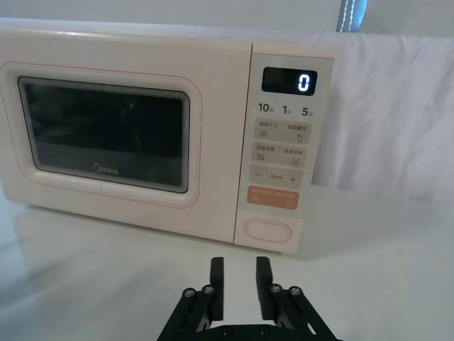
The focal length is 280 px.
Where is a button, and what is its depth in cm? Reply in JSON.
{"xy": [272, 231], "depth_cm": 34.2}
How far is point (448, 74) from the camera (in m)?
0.540
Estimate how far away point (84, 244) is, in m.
0.358
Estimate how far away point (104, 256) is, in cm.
33.9
